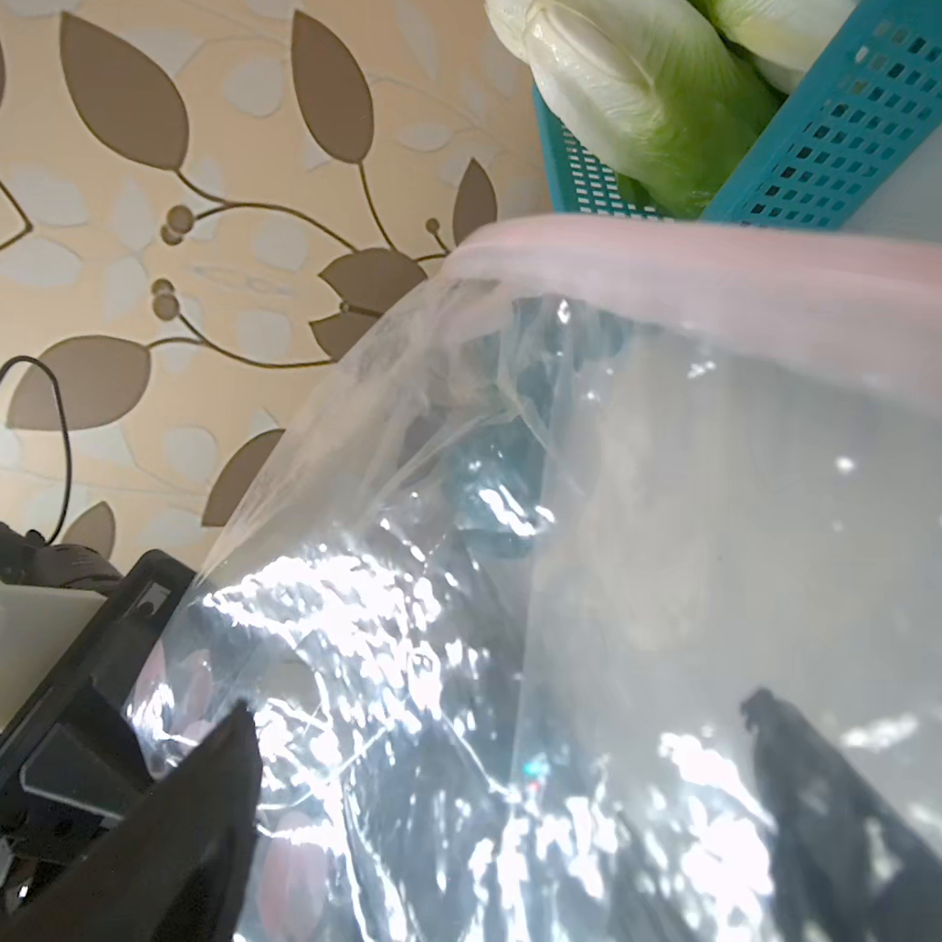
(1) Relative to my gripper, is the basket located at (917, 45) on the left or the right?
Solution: right
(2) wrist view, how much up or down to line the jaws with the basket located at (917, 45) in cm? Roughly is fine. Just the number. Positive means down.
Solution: -10
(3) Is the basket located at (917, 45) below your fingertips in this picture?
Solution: No
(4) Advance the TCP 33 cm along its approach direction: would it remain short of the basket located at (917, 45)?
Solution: No
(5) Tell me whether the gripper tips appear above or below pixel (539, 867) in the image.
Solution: Above
